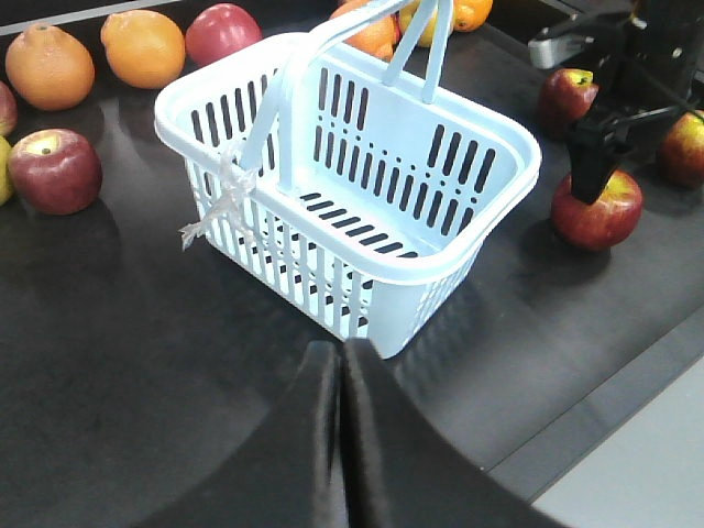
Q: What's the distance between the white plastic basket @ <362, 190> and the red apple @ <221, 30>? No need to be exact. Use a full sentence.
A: The Euclidean distance from the white plastic basket @ <362, 190> to the red apple @ <221, 30> measures 28 cm.
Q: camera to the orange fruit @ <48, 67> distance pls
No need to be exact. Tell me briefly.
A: The orange fruit @ <48, 67> is at a depth of 60 cm.
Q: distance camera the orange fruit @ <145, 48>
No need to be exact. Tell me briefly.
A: The depth of the orange fruit @ <145, 48> is 64 cm.
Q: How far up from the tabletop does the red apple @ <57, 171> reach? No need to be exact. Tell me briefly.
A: The red apple @ <57, 171> stands 7 cm high.
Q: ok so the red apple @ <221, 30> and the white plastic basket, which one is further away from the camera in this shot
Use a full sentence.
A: In terms of distance to the camera, between the red apple @ <221, 30> and the white plastic basket the larger belongs to the red apple.
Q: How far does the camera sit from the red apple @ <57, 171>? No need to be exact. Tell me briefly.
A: The red apple @ <57, 171> is at a depth of 50 cm.
